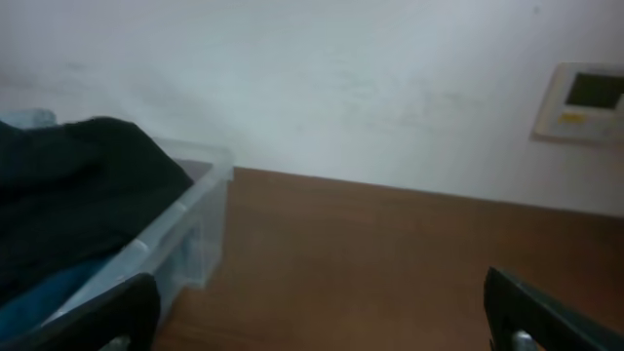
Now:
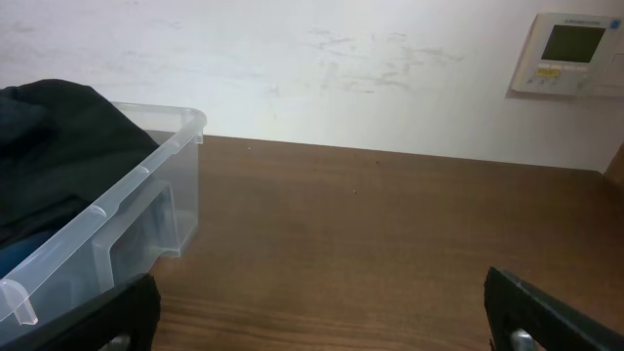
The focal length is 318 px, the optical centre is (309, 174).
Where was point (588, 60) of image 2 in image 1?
[613, 107]
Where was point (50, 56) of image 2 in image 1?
[96, 90]
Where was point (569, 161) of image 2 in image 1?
[598, 207]
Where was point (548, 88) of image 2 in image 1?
[572, 133]
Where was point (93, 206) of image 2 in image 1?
[136, 241]
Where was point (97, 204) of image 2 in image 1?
[140, 239]
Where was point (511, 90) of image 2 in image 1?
[534, 133]
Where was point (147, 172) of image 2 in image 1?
[184, 208]
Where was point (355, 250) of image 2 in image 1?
[374, 290]
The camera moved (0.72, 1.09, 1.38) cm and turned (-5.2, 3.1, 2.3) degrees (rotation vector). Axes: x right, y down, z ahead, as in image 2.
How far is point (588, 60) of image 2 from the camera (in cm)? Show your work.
Match in image 1: (613, 107)
Lens distortion: small
Without the rotation = (613, 107) rotated by (5.2, -3.1, -2.3) degrees = (585, 69)
Disparity in y = 69 - 60 = 9 px, too small to triangulate
Depth by eye: about 52.0 cm
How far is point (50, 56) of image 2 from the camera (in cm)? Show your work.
Match in image 1: (96, 90)
Lens distortion: small
Without the rotation = (96, 90) rotated by (5.2, -3.1, -2.3) degrees = (59, 64)
Disparity in x = 59 - 50 = 9 px, too small to triangulate
Depth by eye: about 57.8 cm
